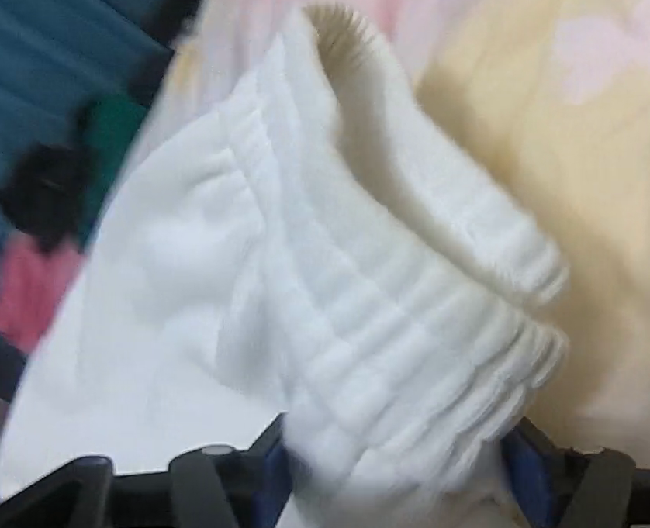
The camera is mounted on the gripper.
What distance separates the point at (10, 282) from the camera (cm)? Close to 105.2 cm.
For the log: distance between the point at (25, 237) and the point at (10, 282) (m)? Roughly 0.099 m in a straight line.
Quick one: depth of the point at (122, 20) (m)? Approximately 1.258 m.
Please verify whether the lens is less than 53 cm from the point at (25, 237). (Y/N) N
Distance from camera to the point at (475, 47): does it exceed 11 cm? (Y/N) Y
